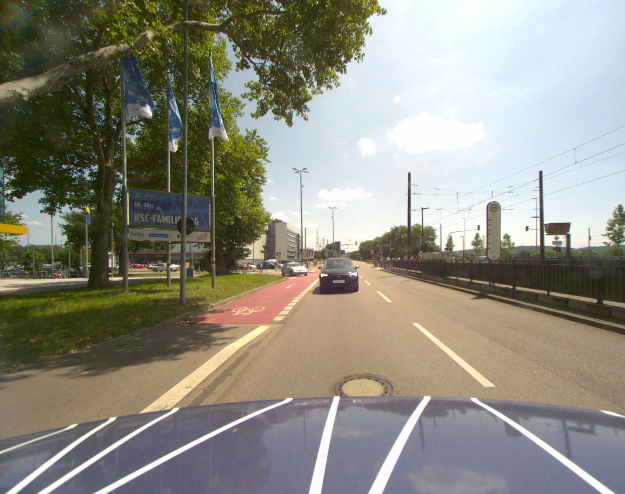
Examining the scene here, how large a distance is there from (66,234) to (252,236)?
30182mm

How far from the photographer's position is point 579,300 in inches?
221

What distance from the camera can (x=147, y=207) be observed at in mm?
11786

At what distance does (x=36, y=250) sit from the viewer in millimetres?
85972

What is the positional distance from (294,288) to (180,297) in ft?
21.2

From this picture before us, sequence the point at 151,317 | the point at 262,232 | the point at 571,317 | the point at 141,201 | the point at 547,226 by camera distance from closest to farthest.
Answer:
the point at 571,317 < the point at 151,317 < the point at 141,201 < the point at 547,226 < the point at 262,232

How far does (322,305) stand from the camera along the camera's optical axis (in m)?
9.51

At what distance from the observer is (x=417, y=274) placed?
18417 mm

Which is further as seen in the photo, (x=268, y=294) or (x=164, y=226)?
(x=268, y=294)

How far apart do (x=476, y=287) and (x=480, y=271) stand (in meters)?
0.69

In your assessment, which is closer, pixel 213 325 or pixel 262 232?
pixel 213 325

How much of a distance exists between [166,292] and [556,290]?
572 inches

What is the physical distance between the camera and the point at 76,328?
6423 millimetres

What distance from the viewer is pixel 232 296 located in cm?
1174

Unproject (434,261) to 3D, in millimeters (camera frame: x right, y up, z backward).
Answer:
(7430, -893, -15559)

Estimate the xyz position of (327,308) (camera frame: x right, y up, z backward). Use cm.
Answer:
(53, -206, -886)

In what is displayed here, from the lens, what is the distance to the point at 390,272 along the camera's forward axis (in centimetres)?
2649

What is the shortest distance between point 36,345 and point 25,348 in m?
0.29

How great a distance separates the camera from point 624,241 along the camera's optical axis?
31.4m

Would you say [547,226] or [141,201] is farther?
[547,226]

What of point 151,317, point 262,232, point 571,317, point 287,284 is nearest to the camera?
point 571,317

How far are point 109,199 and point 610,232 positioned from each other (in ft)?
177

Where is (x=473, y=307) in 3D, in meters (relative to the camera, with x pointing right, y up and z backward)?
(5.18, -1.94, -8.05)
